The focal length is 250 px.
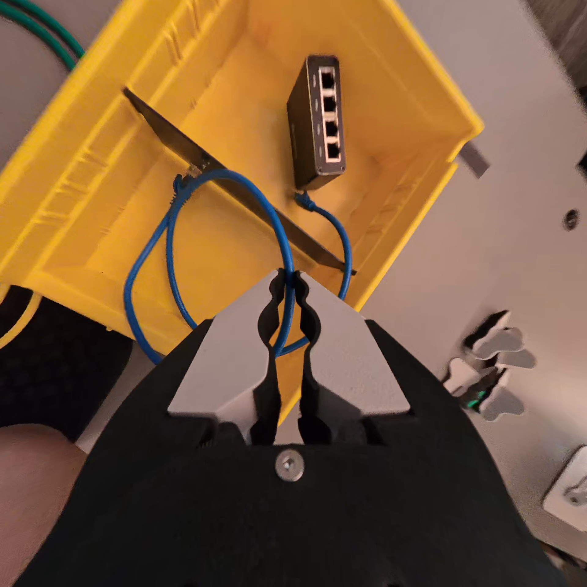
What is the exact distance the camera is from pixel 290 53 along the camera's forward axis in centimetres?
21.6

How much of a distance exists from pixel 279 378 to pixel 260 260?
123 mm

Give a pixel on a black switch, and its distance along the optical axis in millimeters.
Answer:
(317, 120), 193 millimeters

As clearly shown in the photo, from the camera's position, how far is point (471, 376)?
0.40 m

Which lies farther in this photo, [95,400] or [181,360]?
[95,400]

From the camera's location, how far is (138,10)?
0.13 meters

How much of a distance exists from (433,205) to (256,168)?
0.728 ft

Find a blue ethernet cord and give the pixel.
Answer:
(276,223)

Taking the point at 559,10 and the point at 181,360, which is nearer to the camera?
the point at 181,360

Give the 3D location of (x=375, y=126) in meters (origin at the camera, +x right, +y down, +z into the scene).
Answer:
(0.074, -0.151, 0.222)

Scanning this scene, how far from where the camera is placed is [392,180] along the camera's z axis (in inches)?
9.61

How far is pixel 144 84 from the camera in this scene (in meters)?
0.16

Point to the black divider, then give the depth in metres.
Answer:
(178, 139), 0.176 metres

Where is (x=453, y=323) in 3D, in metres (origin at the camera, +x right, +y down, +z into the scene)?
(0.226, 0.043, 0.348)

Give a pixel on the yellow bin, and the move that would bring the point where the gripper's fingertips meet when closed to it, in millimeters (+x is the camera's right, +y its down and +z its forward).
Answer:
(413,203), offset (100, -62, 48)

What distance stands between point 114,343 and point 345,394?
0.24 m

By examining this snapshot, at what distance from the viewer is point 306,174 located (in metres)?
0.22

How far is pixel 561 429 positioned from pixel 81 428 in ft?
2.67

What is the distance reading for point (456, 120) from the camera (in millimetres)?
189

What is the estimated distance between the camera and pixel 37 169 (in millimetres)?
136

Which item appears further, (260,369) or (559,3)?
(559,3)
